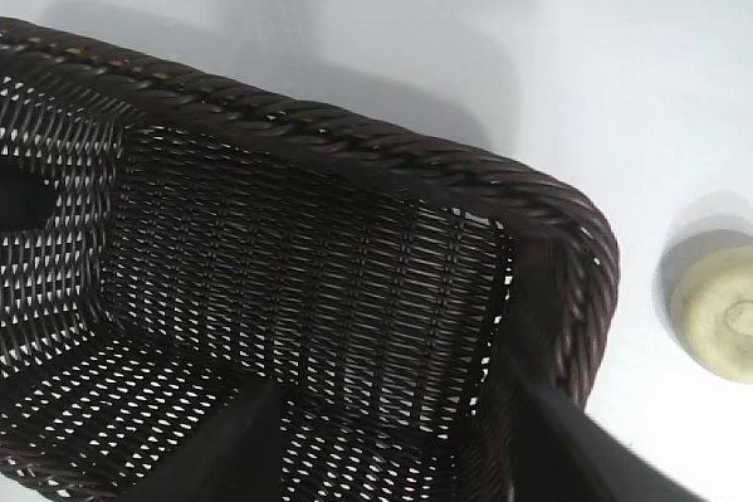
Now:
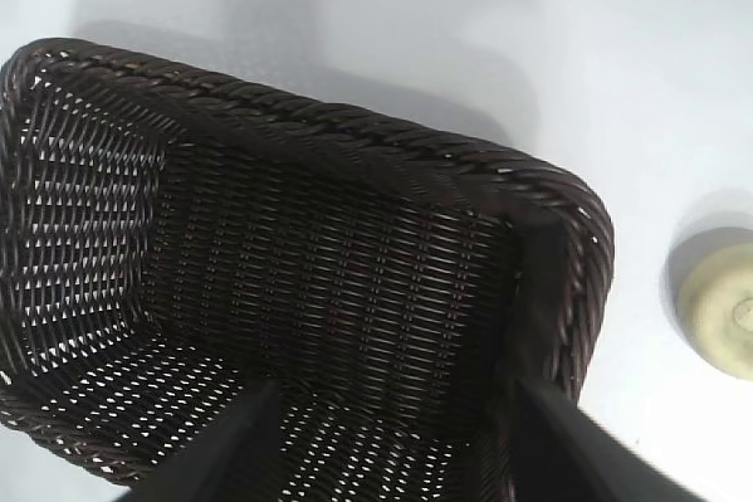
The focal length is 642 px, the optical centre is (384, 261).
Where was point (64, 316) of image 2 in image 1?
[15, 321]
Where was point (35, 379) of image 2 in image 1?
out of view
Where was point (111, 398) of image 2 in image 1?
[67, 411]
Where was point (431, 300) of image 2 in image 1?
[415, 305]
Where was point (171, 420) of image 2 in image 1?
[133, 436]
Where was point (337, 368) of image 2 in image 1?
[313, 374]
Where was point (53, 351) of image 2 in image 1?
[3, 359]
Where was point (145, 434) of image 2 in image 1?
[104, 453]
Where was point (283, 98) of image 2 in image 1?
[248, 94]
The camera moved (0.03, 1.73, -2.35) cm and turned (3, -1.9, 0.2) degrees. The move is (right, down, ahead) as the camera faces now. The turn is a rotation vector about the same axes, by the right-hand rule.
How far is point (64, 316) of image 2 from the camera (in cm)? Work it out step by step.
In image 1: (15, 321)
Lens distortion: small
Without the rotation = (15, 321) rotated by (-3, 1.9, -0.2) degrees = (41, 355)
Shift in y = 355 - 316 = 39 px
Pixels from centre = 355 - 261 = 94 px
Depth = (focal length · move down - pixels from centre · move ahead) / shift = (642 · 1.73 - 94 · (-2.35)) / 39 = (1110.66 - (-220.9)) / 39 = 1331.56 / 39 = 34.1 cm
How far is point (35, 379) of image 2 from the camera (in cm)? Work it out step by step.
In image 1: out of view, so can't triangulate
Depth ≈ 31.5 cm
